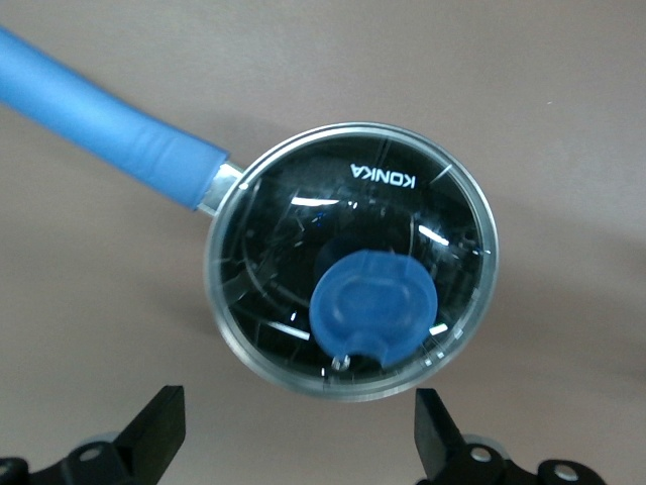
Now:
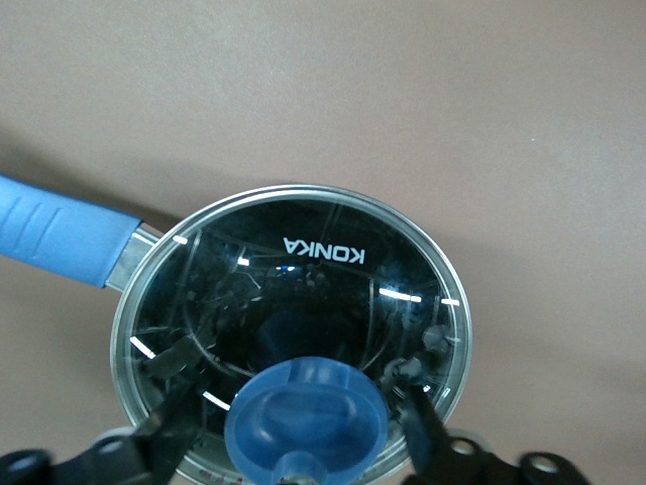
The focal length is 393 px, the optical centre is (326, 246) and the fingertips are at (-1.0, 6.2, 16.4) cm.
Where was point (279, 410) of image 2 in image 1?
[349, 297]
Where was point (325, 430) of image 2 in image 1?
[386, 315]
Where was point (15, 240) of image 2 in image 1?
[138, 162]
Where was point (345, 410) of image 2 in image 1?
[402, 299]
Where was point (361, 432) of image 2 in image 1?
[414, 317]
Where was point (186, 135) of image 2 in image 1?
[250, 93]
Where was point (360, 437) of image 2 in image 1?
[413, 320]
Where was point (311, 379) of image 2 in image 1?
[376, 270]
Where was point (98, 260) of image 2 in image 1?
[197, 183]
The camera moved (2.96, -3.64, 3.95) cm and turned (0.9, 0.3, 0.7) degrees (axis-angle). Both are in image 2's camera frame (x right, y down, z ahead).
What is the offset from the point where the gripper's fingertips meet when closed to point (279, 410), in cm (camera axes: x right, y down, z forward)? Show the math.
Same point in image 1: (349, 297)
Lens distortion: small
Without the rotation = (349, 297) rotated by (-0.9, -0.3, -0.7) degrees = (348, 303)
Parallax in y = 303 − 410 = -107 px
Pixels from centre = 303 − 246 = 57 px
Depth = (focal length × move down − pixels from centre × move ahead) / parallax = (393 × (-3.64) − 57 × 3.95) / (-107) = (-1430.52 − 225.15) / (-107) = -1655.67 / (-107) = 15.5 cm
Right of the camera = (x − centre x) × depth / focal length = (279 − 326) × 15.5 / 393 = -1.9 cm
Down from the camera = (y − centre y) × depth / focal length = (410 − 246) × 15.5 / 393 = 6.5 cm
From the fingertips = (right, down, depth) − fingertips = (-1.9, 6.5, 15.5) − (-1.0, 6.2, 16.4) = (-0.9, 0.3, -0.9) cm
Would closing now pinch that exact spot? yes
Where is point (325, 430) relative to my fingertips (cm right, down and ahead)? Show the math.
Same point in image 1: (386, 315)
Lens distortion: small
Without the rotation = (386, 315) rotated by (-0.9, -0.3, -0.7) degrees = (385, 321)
Parallax in y = 321 − 430 = -109 px
Pixels from centre = 321 − 246 = 75 px
Depth = (focal length × move down − pixels from centre × move ahead) / parallax = (393 × (-3.64) − 75 × 3.95) / (-109) = (-1430.52 − 296.25) / (-109) = -1726.77 / (-109) = 15.8 cm
Right of the camera = (x − centre x) × depth / focal length = (325 − 326) × 15.8 / 393 = 0.0 cm
Down from the camera = (y − centre y) × depth / focal length = (430 − 246) × 15.8 / 393 = 7.4 cm
From the fingertips = (right, down, depth) − fingertips = (0.0, 7.4, 15.8) − (-1.0, 6.2, 16.4) = (1.0, 1.2, -0.6) cm
Would closing now pinch that exact spot? maybe
